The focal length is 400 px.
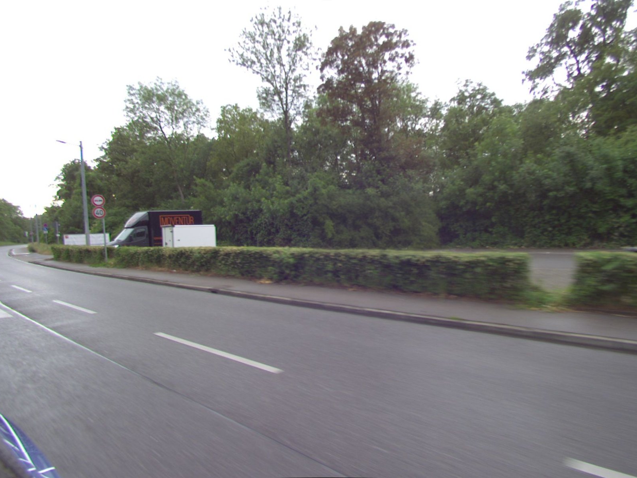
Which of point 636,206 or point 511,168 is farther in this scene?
point 511,168

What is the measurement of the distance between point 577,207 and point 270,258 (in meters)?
17.6

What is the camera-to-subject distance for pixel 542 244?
22117mm

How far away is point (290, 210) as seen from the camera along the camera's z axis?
2927cm

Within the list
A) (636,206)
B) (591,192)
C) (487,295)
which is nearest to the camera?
(487,295)

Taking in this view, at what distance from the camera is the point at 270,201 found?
31.9 meters

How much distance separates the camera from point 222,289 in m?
11.3

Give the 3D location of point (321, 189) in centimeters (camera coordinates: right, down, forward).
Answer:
(18, -357, 2928)

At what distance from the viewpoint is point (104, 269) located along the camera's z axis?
66.8ft

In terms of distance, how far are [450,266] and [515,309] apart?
1.58m

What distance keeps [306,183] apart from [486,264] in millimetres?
27513

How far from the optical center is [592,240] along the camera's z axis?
2087 centimetres

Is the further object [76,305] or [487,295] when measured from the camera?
[76,305]

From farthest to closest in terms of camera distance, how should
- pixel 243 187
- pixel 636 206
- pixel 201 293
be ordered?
pixel 243 187, pixel 636 206, pixel 201 293

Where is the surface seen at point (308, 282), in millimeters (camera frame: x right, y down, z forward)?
(-262, 1146, 10846)

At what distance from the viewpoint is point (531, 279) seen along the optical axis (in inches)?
282

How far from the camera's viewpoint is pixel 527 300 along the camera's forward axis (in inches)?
278

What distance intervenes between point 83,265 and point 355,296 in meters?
22.1

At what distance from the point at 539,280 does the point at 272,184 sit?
30.3 metres

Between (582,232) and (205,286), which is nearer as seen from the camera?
(205,286)

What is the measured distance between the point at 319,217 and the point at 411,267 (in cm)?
2268

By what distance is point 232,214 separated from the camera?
33.6m

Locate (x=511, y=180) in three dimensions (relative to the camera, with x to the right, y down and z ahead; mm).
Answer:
(11233, -3310, 22804)
